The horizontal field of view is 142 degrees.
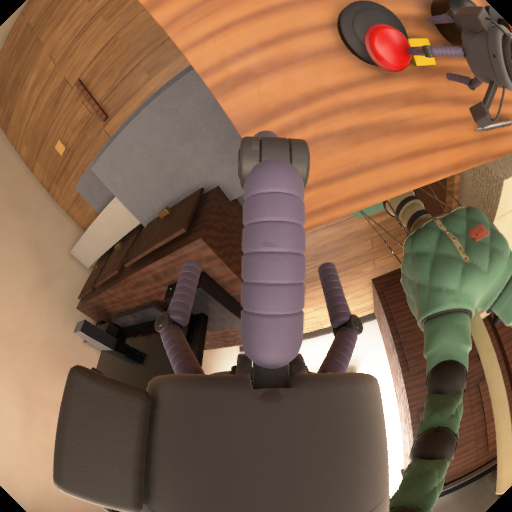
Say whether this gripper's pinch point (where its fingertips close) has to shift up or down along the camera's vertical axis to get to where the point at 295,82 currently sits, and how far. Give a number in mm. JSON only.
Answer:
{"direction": "up", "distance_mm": 234}

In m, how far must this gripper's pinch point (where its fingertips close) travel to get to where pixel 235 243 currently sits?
0.739

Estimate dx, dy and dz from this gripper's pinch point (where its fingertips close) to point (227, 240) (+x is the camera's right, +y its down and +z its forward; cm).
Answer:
(-11.5, -4.7, 67.6)

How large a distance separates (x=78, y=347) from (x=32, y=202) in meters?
1.242

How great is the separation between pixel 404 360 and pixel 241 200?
1.707 m

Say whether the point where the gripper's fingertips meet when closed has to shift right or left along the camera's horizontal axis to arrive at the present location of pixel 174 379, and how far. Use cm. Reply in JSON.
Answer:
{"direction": "left", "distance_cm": 2.3}

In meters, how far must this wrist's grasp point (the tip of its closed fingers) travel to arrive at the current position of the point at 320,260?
1.624

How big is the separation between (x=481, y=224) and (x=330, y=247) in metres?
1.237

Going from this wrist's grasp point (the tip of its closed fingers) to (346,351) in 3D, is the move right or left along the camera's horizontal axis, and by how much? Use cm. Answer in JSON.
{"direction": "right", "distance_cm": 4.4}

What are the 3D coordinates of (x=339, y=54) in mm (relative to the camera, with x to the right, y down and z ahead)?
(119, -288, 178)

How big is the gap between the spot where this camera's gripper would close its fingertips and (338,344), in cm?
8.0

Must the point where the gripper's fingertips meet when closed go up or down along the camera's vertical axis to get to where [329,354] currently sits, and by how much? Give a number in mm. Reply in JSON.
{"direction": "down", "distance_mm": 65}

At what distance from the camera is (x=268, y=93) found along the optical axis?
0.767 feet

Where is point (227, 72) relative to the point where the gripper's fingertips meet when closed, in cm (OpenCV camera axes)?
(-4.4, -24.5, 7.9)

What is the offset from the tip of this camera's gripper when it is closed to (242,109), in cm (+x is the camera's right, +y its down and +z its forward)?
(-2.3, -20.2, 12.2)

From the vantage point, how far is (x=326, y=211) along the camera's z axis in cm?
38.0

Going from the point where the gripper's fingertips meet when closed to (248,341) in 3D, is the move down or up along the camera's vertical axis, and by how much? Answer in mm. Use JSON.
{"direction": "down", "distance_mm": 31}

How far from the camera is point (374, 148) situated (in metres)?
0.281

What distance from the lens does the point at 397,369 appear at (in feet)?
4.385

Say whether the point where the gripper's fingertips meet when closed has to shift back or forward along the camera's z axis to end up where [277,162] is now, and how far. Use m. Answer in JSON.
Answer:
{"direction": "back", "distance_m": 0.090}
